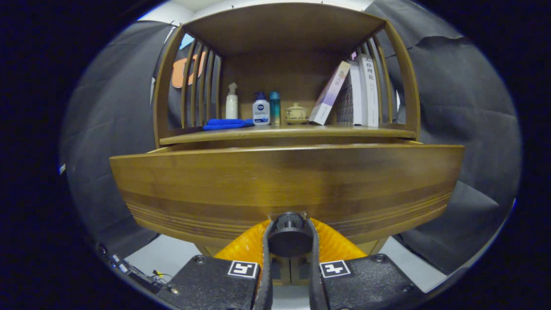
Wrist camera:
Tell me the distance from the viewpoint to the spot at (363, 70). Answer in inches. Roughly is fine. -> 13in
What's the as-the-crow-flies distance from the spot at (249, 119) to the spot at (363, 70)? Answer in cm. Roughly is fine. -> 43cm
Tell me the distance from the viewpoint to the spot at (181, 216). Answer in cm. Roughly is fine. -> 15cm
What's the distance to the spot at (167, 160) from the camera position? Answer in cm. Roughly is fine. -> 13cm
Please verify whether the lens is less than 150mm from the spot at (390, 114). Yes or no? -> no
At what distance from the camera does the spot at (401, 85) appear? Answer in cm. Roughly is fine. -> 61cm
